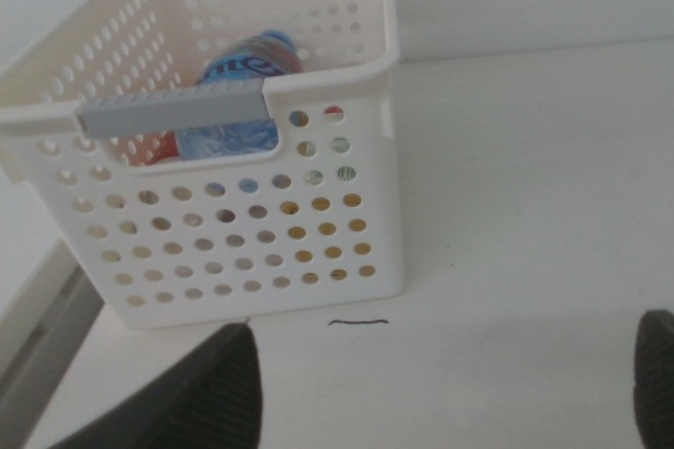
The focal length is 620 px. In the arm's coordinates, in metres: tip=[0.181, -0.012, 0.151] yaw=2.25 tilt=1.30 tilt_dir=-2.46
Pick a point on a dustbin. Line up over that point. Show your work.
Dustbin: at (223, 231)
Spot straight below the gripper: below the picture
Gap right in the picture ≈ -0.105 m
Gap up in the picture ≈ 0.158 m
Picture right, in the arm's axes = (cos(yaw), sin(yaw)) = (cos(2.25), sin(2.25)) = (-0.628, 0.778)
Picture up, in the arm's axes = (-sin(yaw), cos(yaw)) = (-0.778, -0.628)
Move = gap right * picture right + gap up * picture up = -0.105 * (-0.628, 0.778) + 0.158 * (-0.778, -0.628) = (-0.057, -0.181) m
Target = tip + move = (0.181, -0.012) + (-0.057, -0.181) = (0.124, -0.193) m
Distance to move = sqrt((-0.057)^2 + (-0.181)^2) = 0.190 m
Already lined up (within 0.02 m)? 0.190 >= 0.02, so no
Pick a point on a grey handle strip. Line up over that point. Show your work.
Grey handle strip: at (169, 108)
Spot straight below the gripper: below the picture
Gap right in the picture ≈ -0.104 m
Gap up in the picture ≈ 0.142 m
Picture right, in the arm's axes = (cos(yaw), sin(yaw)) = (cos(2.25), sin(2.25)) = (-0.628, 0.778)
Picture up, in the arm's axes = (-sin(yaw), cos(yaw)) = (-0.778, -0.628)
Move = gap right * picture right + gap up * picture up = -0.104 * (-0.628, 0.778) + 0.142 * (-0.778, -0.628) = (-0.045, -0.170) m
Target = tip + move = (0.181, -0.012) + (-0.045, -0.170) = (0.136, -0.182) m
Distance to move = sqrt((-0.045)^2 + (-0.170)^2) = 0.176 m
Already lined up (within 0.02 m)? 0.176 >= 0.02, so no
